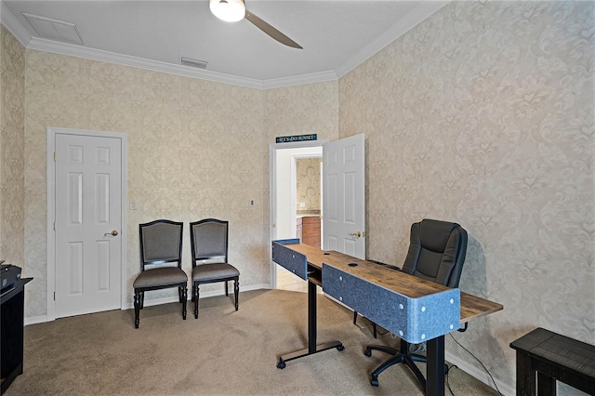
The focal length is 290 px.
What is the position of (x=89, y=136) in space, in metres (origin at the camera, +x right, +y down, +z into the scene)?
(-2.35, -0.70, 3.30)

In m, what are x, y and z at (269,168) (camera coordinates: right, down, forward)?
(-0.41, -0.42, 4.17)

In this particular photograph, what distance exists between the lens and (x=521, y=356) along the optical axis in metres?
1.49

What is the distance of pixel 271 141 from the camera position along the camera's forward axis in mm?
4156

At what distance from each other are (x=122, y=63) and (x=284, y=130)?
6.85 feet

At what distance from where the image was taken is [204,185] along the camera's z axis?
3871 mm

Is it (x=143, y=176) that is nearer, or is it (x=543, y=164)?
(x=543, y=164)

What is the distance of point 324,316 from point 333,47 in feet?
9.77

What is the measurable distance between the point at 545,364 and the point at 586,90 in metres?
1.44

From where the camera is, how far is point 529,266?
72.1 inches

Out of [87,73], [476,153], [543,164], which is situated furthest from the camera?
[87,73]

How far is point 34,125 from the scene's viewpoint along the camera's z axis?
307cm

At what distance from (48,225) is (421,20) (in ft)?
13.9

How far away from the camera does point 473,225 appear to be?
7.11ft

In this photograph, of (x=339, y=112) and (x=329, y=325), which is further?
(x=339, y=112)

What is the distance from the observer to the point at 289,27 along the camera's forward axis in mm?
2822

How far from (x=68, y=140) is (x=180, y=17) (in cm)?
187

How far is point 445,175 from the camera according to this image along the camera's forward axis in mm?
2385

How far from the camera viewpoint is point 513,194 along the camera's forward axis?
1.91m

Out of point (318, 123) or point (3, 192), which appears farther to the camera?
point (318, 123)

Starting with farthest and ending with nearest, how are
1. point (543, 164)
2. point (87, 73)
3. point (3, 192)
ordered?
point (87, 73), point (3, 192), point (543, 164)

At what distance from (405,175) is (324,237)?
1456mm

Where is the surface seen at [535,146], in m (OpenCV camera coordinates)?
(1.46, -0.32, 1.79)
